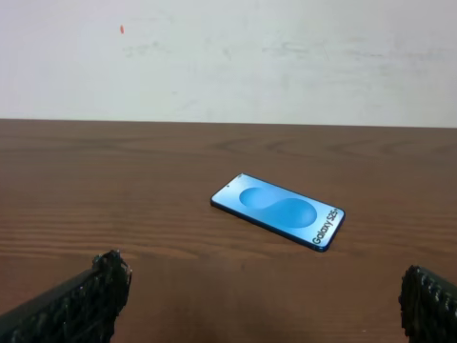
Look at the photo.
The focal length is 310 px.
Input: I'm curious how long the phone is. Measure in cm. Leave out the unit.
Output: 15.6
